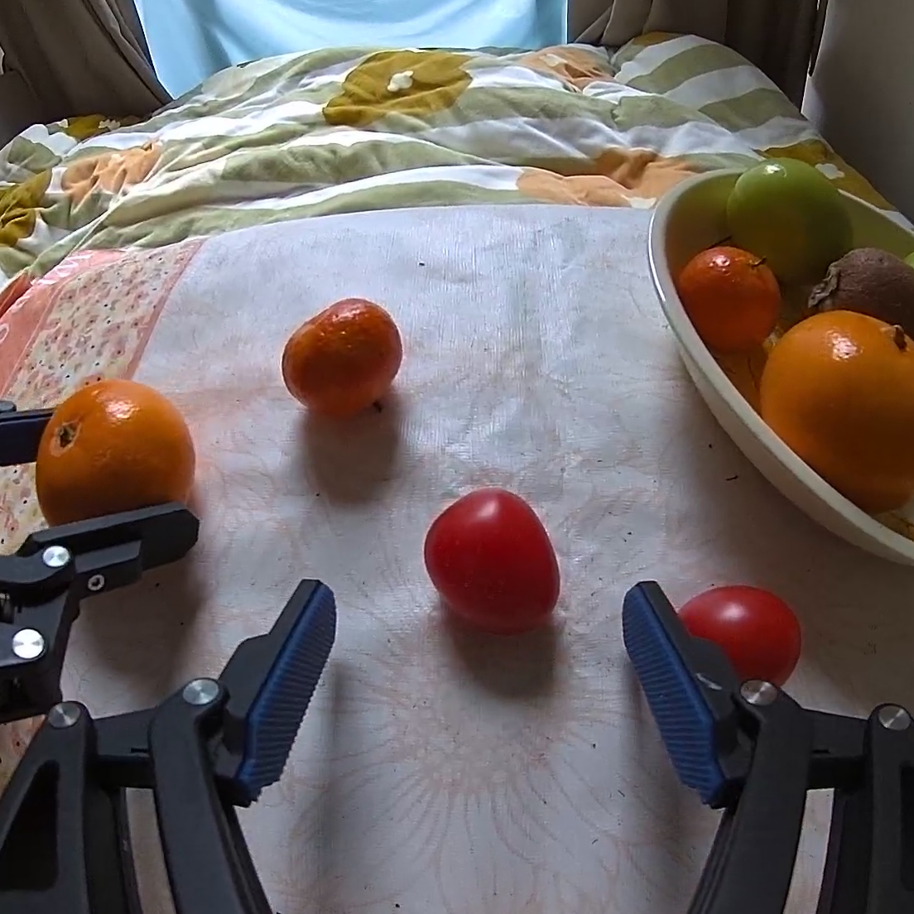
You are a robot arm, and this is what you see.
> Set the gripper width for the small mandarin: how wide is it?
Best guess: 3.7 cm.
> Which one is less deep in the scene, the small mandarin or the rumpled flowered quilt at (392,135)?
Going with the small mandarin.
> Estimate depth: the red tomato.
Approximately 11.1 cm.
> Give the 3D distance separating the rumpled flowered quilt and the red tomato at (493,560).
Roughly 68.4 cm.
